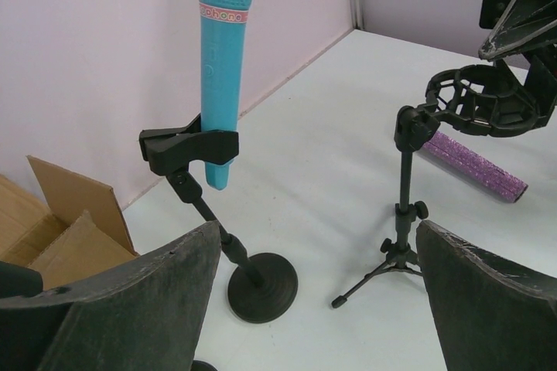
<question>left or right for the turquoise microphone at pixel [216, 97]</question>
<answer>Relative to my fingers, the turquoise microphone at pixel [216, 97] is on my left.</answer>
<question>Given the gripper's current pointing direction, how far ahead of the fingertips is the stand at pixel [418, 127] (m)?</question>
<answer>The axial distance from the jaws to the stand at pixel [418, 127] is 0.124m.</answer>
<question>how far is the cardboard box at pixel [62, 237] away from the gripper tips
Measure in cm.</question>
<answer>The distance from the fingertips to the cardboard box at pixel [62, 237] is 33.8cm.</answer>
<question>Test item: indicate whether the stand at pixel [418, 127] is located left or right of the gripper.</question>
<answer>To line up with the stand at pixel [418, 127], the gripper must shift right.</answer>
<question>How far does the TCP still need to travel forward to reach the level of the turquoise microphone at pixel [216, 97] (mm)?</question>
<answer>The remaining forward travel before the fingers are even with the turquoise microphone at pixel [216, 97] is 158mm.</answer>
